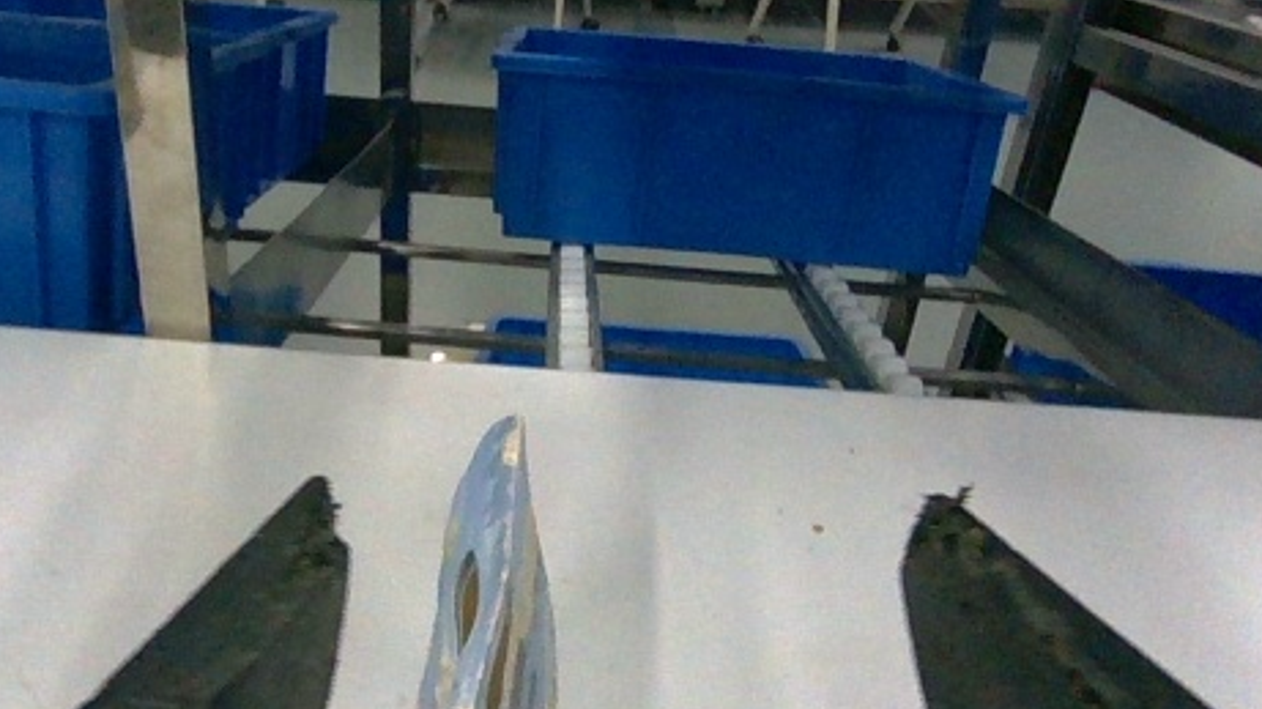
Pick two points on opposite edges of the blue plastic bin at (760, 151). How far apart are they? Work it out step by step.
Physical span: about 45.0 cm
Edge pixels: (499, 130), (990, 171)
Apparent span = sqrt((990 - 499)^2 + (171 - 130)^2) = 493 px
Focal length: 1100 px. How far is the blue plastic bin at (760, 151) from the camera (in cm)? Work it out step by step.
Depth = focal length * physical span / apparent span = 1100 * 45.0 / 493 = 100.4 cm
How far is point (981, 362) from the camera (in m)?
1.28
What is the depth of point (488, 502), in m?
0.29
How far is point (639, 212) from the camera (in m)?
1.02
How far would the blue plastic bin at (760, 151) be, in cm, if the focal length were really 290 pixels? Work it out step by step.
Depth = focal length * physical span / apparent span = 290 * 45.0 / 493 = 26.5 cm
